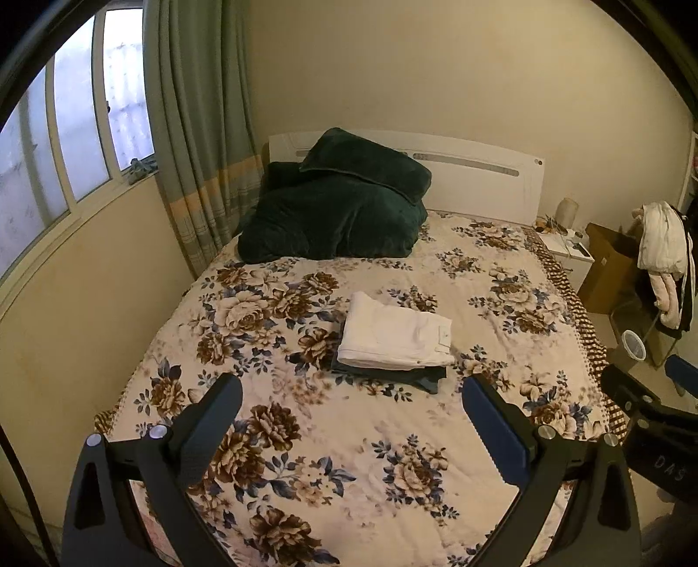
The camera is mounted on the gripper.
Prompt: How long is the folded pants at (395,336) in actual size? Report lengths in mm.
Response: 292 millimetres

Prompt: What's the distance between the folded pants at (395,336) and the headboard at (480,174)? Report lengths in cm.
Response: 123.7 centimetres

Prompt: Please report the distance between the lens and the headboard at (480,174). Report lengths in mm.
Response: 1329 millimetres

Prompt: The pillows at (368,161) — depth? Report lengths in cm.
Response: 121.3 centimetres

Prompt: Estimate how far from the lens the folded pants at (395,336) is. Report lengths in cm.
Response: 67.5 centimetres

